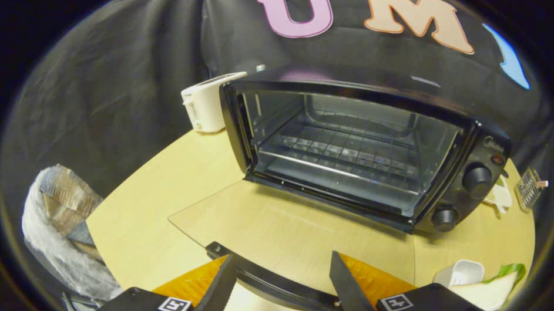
> How far from the camera would you say the wooden table located at (153, 199) is? (in millimetres) Say it as you would aloud.
Three hundred forty-eight millimetres
> Which has the lower depth value, pixel (352, 273) or pixel (272, 49)?
Pixel (352, 273)
> What's the z-distance of pixel (335, 53) from the camera? (in millimetres) Say it as you would aloud.
Five hundred sixty-five millimetres
> Find the distance between pixel (191, 237) and the camera. (in millimetres) Say it as you would aloud.
Two hundred fifty-nine millimetres
